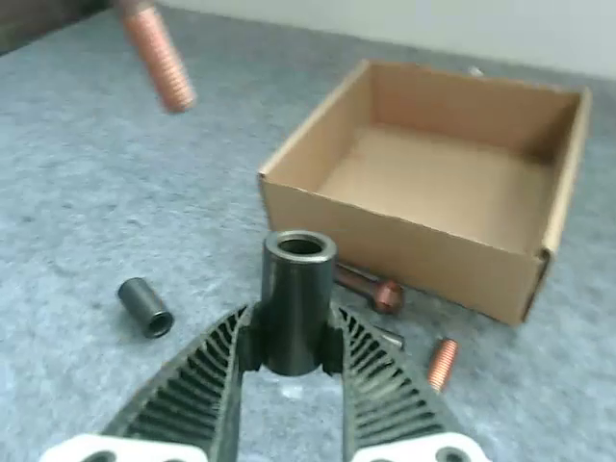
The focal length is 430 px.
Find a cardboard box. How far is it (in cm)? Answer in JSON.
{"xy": [435, 173], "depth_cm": 30.6}
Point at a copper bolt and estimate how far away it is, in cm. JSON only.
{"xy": [444, 358], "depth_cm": 20.4}
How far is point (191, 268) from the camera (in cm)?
26.8
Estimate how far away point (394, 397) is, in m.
0.088
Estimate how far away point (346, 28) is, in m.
0.487
